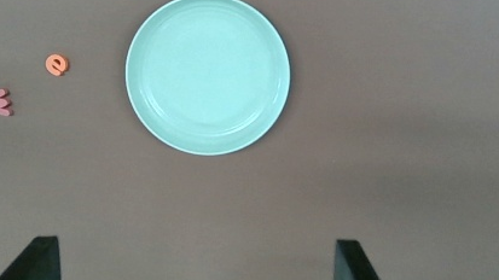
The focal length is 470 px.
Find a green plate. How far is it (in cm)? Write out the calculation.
Location: (208, 75)
Opposite edges: (125, 74), (290, 74)
Size in the image = 290 - 125 = 165 px
True size: about 20.0 cm
Depth = focal length * true size / size in the image = 470 * 20.0 / 165 = 57.0 cm
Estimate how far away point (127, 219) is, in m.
0.63
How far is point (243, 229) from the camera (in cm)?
63.0
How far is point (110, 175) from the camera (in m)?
0.62
